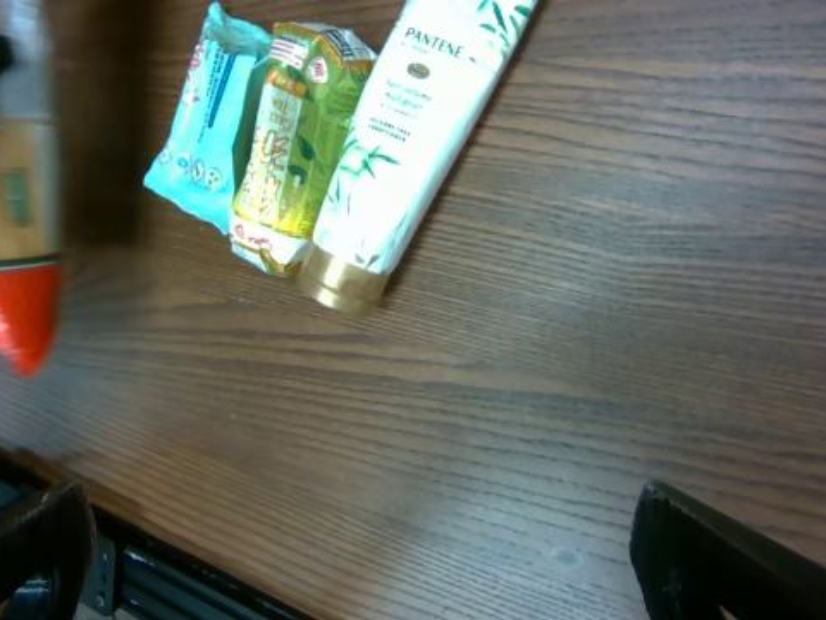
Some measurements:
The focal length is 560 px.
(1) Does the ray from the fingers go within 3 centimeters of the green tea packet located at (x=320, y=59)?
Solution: No
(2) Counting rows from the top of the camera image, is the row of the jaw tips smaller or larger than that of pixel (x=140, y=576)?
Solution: Smaller
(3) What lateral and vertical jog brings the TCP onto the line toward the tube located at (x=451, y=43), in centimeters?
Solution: 4.4 centimeters right, 7.6 centimeters up
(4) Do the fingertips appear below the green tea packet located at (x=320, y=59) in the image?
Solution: Yes
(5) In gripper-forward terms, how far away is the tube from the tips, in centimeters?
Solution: About 23.7 centimeters
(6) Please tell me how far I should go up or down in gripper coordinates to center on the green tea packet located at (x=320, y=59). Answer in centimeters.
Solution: 6.8 centimeters up
